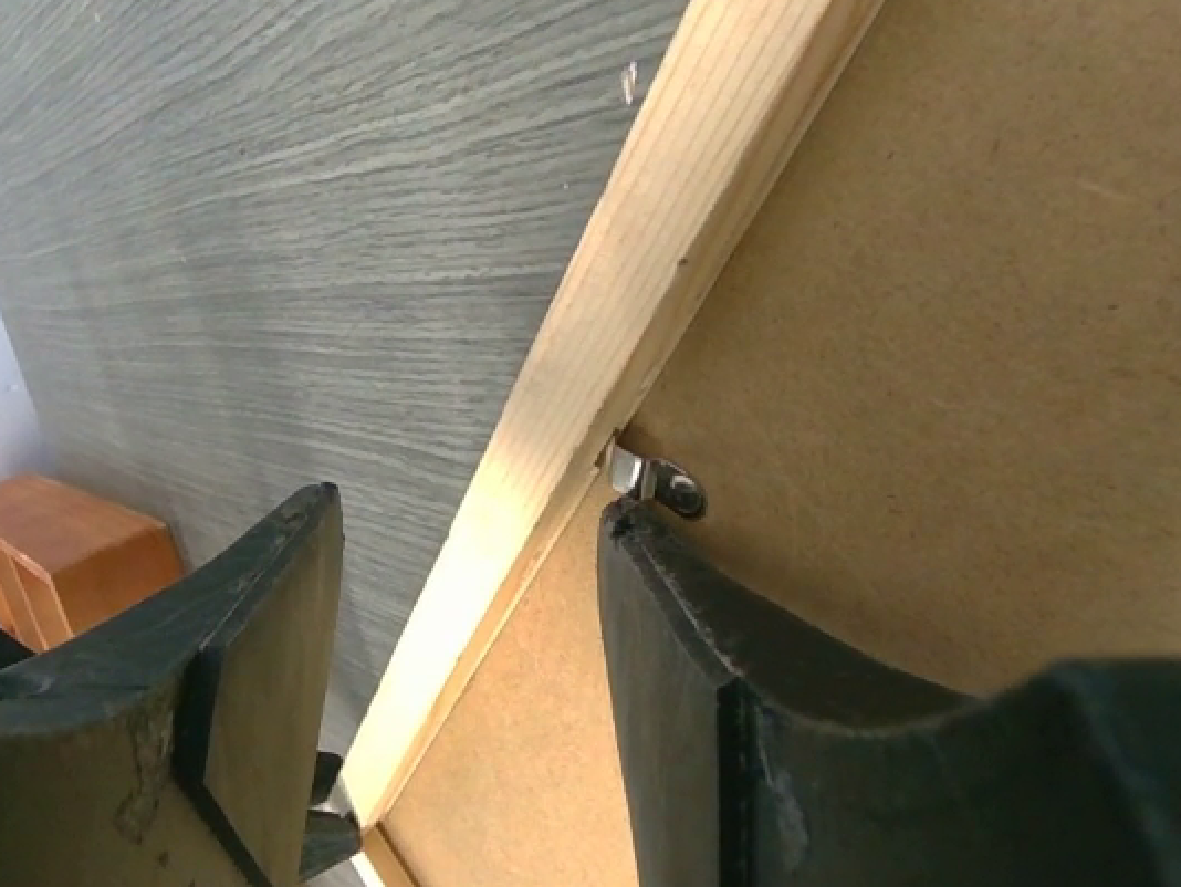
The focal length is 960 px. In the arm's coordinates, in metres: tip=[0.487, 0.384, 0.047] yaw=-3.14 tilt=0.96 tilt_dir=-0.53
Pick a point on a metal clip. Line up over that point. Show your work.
Metal clip: pixel (644, 478)
Spot straight below the gripper: (524, 494)
Error right in the picture ≈ 0.018 m
Error up in the picture ≈ 0.008 m
Picture right, in the arm's axes = (cos(yaw), sin(yaw)) = (cos(-3.14), sin(-3.14)) = (-1.000, -0.002)
Picture up, in the arm's axes = (-sin(yaw), cos(yaw)) = (0.002, -1.000)
Move = error right * picture right + error up * picture up = 0.018 * (-1.000, -0.002) + 0.008 * (0.002, -1.000) = (-0.018, -0.008) m
New position = tip + move = (0.487, 0.384) + (-0.018, -0.008) = (0.469, 0.376) m
Distance to move = sqrt((-0.018)^2 + (-0.008)^2) = 0.01970 m
Lined up already (within 0.02 m)? 0.01970 < 0.02, so yes
